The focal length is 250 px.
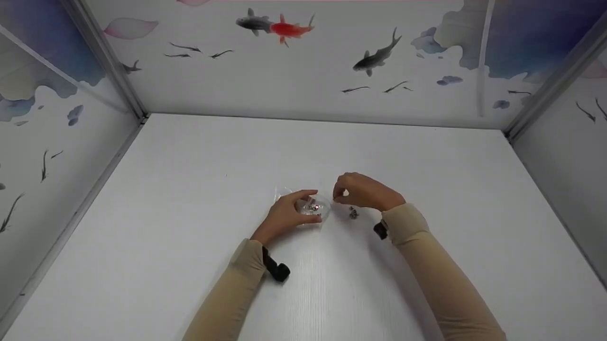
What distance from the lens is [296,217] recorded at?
1.720ft

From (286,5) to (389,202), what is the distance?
0.506 meters

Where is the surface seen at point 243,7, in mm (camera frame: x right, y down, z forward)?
(-131, -386, 598)

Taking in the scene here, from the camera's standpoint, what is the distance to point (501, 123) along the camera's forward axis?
786 millimetres

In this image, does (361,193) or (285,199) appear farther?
(285,199)

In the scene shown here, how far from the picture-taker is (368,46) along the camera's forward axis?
65.0 cm

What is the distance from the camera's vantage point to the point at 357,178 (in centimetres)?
50.3

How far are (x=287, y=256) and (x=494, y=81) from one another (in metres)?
0.725

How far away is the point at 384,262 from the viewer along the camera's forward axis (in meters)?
0.521

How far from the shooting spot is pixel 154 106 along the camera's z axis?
0.813 m

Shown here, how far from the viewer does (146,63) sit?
2.345 feet

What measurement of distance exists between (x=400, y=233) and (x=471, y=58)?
529 millimetres

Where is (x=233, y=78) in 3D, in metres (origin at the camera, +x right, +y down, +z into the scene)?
(-0.189, -0.265, 0.725)

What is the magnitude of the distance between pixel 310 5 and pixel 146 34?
1.405ft

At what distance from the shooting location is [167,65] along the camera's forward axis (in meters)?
0.712

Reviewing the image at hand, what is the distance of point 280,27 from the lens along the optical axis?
0.627m

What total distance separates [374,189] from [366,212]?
0.435 feet

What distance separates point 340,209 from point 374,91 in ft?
1.233

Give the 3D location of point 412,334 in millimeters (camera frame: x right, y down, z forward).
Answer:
(200, 291, 443)
